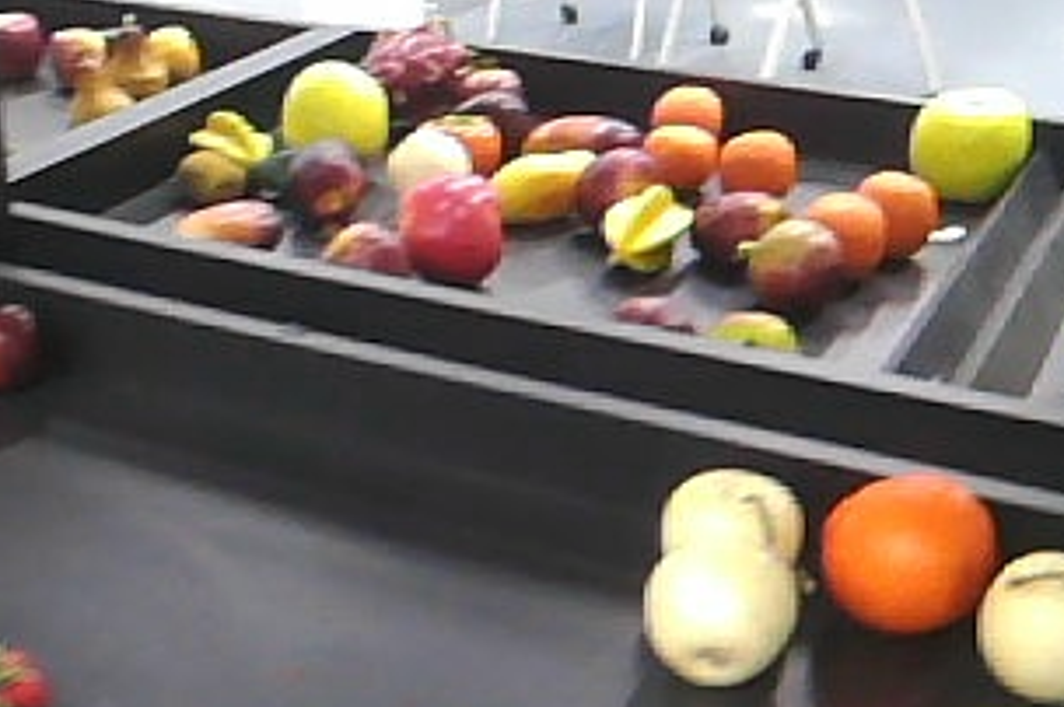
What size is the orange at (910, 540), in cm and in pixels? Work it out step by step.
True span ≈ 9.1 cm
Edges: (910, 474), (910, 631)
Span in the image = 631 - 474 = 157 px
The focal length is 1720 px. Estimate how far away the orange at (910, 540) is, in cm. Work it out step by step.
Distance from the camera = focal length * true span / span in the image = 1720 * 9.1 / 157 = 99.7 cm
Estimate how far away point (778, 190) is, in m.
1.632
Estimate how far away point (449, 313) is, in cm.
127.4
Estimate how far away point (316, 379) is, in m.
1.224
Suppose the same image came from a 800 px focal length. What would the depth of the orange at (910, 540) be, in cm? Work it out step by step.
Distance from the camera = focal length * true span / span in the image = 800 * 9.1 / 157 = 46.4 cm
